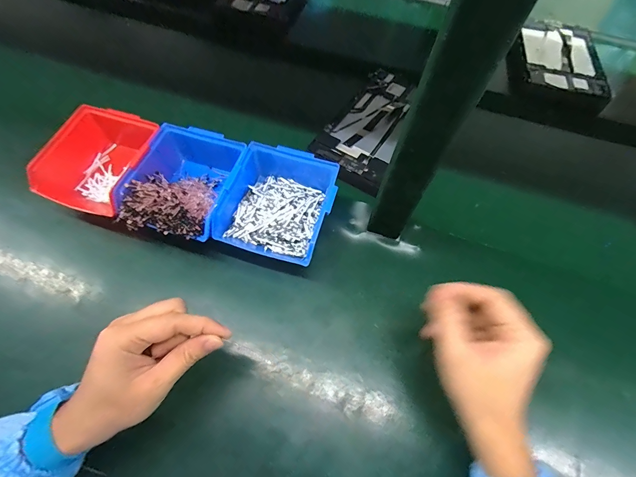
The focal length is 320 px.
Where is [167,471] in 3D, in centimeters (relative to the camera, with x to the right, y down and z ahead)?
(-14.3, 22.1, 29.3)

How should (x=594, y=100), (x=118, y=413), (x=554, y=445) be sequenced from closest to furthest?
(x=118, y=413) → (x=554, y=445) → (x=594, y=100)

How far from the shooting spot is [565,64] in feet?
2.025

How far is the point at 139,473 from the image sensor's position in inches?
11.45

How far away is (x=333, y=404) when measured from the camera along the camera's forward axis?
327mm

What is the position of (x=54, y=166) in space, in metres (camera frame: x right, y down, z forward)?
(-0.340, -0.091, 0.401)

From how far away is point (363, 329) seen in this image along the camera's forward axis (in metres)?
0.368

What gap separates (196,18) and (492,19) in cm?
82.4

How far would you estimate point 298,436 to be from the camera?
31.4 centimetres

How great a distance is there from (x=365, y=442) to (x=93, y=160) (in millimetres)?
504

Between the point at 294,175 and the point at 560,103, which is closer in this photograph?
the point at 294,175

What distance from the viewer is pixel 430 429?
318 millimetres

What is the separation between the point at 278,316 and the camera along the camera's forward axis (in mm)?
368

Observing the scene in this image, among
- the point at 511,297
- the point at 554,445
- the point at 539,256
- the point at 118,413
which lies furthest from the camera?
the point at 539,256

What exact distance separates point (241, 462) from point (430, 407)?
0.646 feet

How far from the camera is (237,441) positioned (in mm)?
309

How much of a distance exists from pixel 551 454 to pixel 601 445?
0.063 meters

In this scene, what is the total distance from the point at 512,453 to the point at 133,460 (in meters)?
0.333

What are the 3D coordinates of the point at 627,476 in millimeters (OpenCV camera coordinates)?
(308, 238, 320)

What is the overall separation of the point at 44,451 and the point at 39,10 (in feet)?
2.618

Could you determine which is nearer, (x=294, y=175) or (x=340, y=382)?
(x=340, y=382)

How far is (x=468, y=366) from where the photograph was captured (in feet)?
0.855
